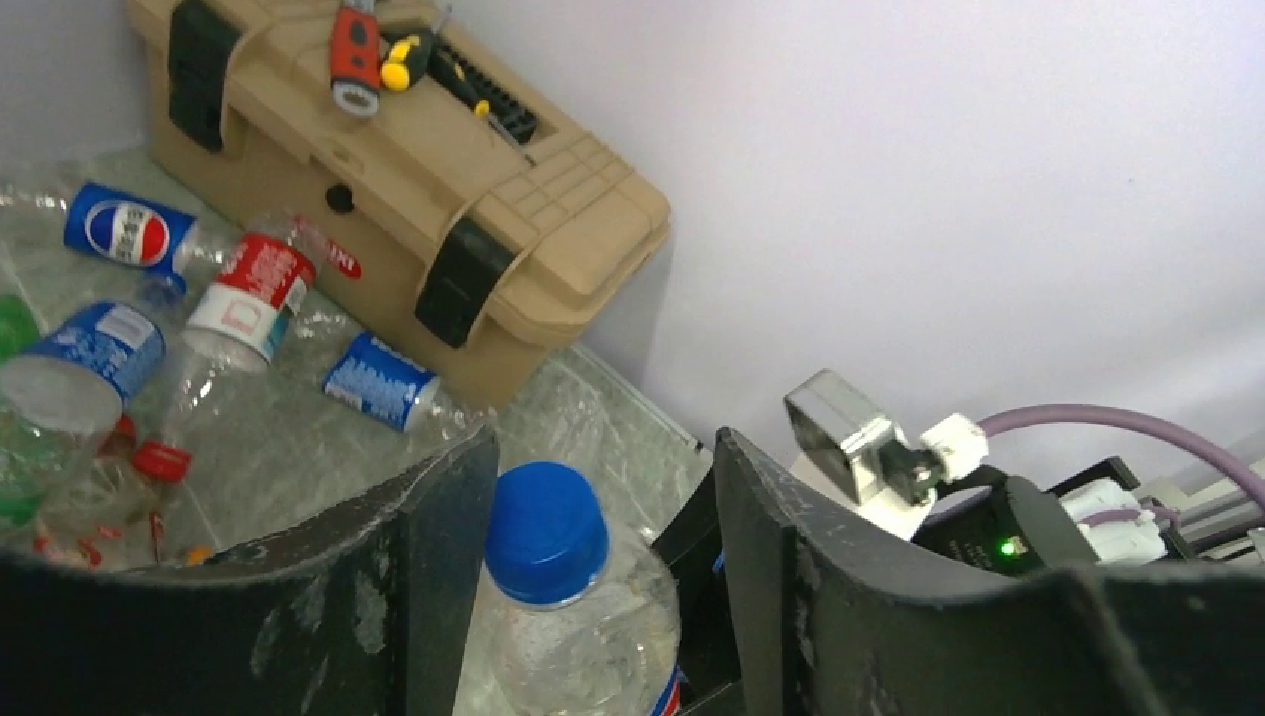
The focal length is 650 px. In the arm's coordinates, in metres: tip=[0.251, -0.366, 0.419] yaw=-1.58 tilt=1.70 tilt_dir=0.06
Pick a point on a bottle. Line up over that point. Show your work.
Bottle: pixel (573, 545)
Spot straight below the gripper: (567, 482)
Error right in the image ≈ 0.004 m
Error up in the image ≈ -0.016 m
Image right, in the arm's axes = (cos(yaw), sin(yaw)) = (cos(-1.58), sin(-1.58)) = (-0.009, -1.000)
Image up, in the arm's axes = (-sin(yaw), cos(yaw)) = (1.000, -0.009)
Move = error right * image right + error up * image up = 0.004 * (-0.009, -1.000) + (-0.016) * (1.000, -0.009) = (-0.016, -0.004) m
New position = tip + move = (0.251, -0.366) + (-0.016, -0.004) = (0.235, -0.370) m
Distance to move = sqrt((-0.016)^2 + (-0.004)^2) = 0.016 m
Already lined up (within 0.02 m)? 0.016 < 0.02, so yes
